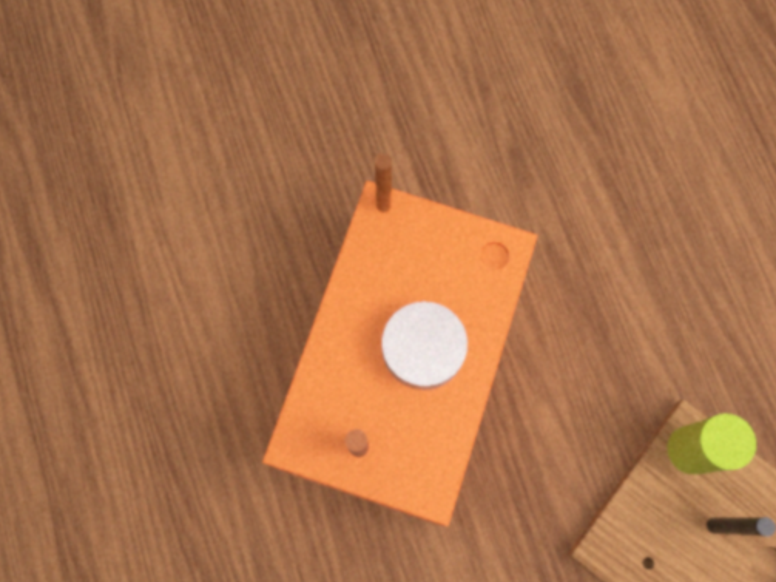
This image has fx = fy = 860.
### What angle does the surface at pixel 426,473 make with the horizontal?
0 deg

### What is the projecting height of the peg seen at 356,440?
3 centimeters

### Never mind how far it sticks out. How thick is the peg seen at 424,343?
4 centimeters

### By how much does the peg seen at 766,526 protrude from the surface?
6 centimeters

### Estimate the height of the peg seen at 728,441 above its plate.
5 centimeters

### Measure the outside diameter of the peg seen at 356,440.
1 centimeter

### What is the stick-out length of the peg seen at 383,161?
5 centimeters

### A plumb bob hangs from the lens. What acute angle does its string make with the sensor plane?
75 deg

